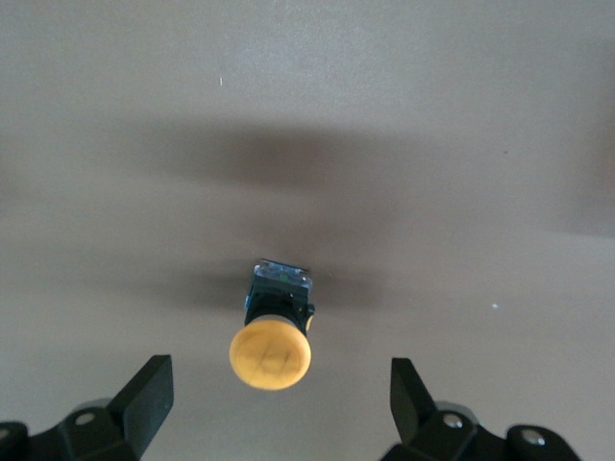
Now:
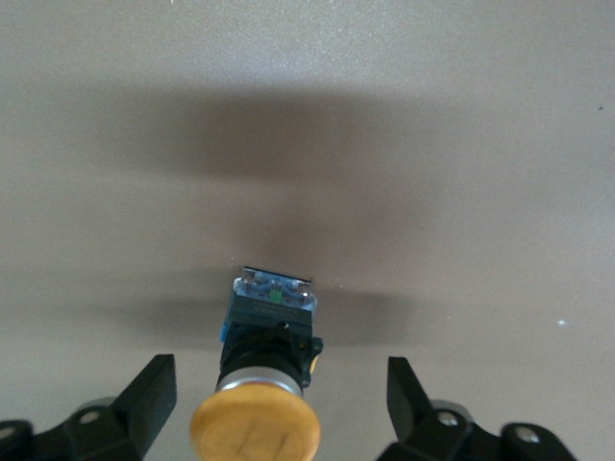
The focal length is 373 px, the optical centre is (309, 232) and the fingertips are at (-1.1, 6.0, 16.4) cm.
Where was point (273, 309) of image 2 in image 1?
[281, 285]
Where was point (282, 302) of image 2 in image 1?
[287, 281]
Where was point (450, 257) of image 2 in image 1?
[409, 254]
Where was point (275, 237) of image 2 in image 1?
[283, 238]
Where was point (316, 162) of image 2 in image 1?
[313, 183]
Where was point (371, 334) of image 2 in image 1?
[352, 310]
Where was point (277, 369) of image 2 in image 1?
[284, 316]
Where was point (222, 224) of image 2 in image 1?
[246, 228]
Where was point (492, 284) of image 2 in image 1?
[441, 275]
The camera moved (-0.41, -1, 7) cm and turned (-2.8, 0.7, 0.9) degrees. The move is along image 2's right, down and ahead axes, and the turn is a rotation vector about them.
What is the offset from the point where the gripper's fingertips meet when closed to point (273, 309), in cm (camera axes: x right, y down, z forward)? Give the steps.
Same point in image 1: (281, 285)
Lens distortion: small
With the camera's turn undone = (281, 285) rotated by (2.8, -0.7, -0.9) degrees = (277, 267)
Shift in y = 267 - 309 = -42 px
Pixels from centre = 267 - 232 = 35 px
Depth = (focal length * move down - pixels from centre * move ahead) / shift = (373 * (-1) - 35 * 7) / (-42) = (-373 - 245) / (-42) = -618 / (-42) = 14.7 cm
Right of the camera = (x - centre x) * depth / focal length = (273 - 309) * 14.7 / 373 = -1.4 cm
Down from the camera = (y - centre y) * depth / focal length = (309 - 232) * 14.7 / 373 = 3.0 cm
From the fingertips = (right, down, depth) - fingertips = (-1.4, 3.0, 14.7) - (-1.1, 6.0, 16.4) = (-0.3, -3.0, -1.7) cm
Is that point where the fingertips would close? no
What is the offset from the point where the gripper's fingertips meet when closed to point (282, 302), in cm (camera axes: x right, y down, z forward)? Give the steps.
Same point in image 1: (287, 281)
Lens distortion: small
With the camera's turn undone = (287, 281) rotated by (2.8, -0.7, -0.9) degrees = (283, 263)
Shift in y = 263 - 302 = -39 px
Pixels from centre = 263 - 232 = 31 px
Depth = (focal length * move down - pixels from centre * move ahead) / shift = (373 * (-1) - 31 * 7) / (-39) = (-373 - 217) / (-39) = -590 / (-39) = 15.1 cm
Right of the camera = (x - centre x) * depth / focal length = (282 - 309) * 15.1 / 373 = -1.1 cm
Down from the camera = (y - centre y) * depth / focal length = (302 - 232) * 15.1 / 373 = 2.8 cm
From the fingertips = (right, down, depth) - fingertips = (-1.1, 2.8, 15.1) - (-1.1, 6.0, 16.4) = (0.0, -3.2, -1.3) cm
Is that point where the fingertips would close? no
